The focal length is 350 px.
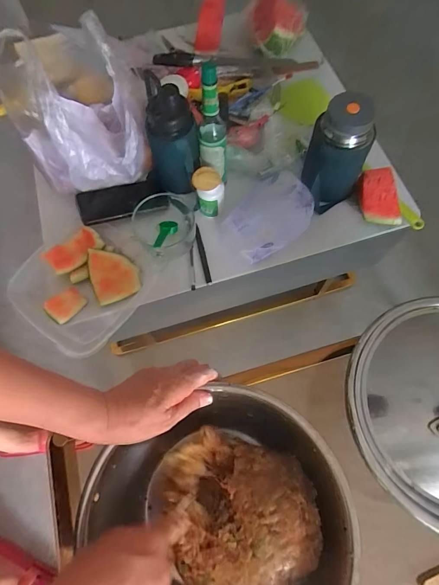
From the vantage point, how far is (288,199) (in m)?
0.60

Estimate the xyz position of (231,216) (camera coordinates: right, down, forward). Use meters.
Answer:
(0.022, -0.134, 0.608)

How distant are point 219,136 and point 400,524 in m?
0.90

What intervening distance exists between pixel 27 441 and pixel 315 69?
109.7cm

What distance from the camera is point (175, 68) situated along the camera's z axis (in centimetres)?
71.3

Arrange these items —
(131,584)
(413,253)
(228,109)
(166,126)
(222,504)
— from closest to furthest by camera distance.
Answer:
1. (131,584)
2. (222,504)
3. (166,126)
4. (228,109)
5. (413,253)

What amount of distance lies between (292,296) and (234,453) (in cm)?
59.6

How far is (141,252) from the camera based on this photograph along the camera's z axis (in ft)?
2.09

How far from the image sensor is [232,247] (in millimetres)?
604

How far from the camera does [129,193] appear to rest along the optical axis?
70.0cm

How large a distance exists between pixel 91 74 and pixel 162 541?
705 mm

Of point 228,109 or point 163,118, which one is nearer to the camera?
point 163,118

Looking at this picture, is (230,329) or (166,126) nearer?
(166,126)

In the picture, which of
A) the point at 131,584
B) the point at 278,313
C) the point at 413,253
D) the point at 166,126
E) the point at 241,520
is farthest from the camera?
the point at 278,313

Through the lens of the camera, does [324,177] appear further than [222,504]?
Yes

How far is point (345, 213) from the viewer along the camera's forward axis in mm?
666

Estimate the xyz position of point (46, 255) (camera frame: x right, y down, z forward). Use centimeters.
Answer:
(-30.6, -6.5, 60.8)

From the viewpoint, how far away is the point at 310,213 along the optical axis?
618 millimetres

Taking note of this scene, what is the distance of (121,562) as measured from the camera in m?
0.27

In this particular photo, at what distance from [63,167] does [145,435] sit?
1.625 feet

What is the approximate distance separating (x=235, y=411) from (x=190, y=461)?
3.24 inches

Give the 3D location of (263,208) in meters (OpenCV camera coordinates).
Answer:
(0.075, -0.144, 0.589)

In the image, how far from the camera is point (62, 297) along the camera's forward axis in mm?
597
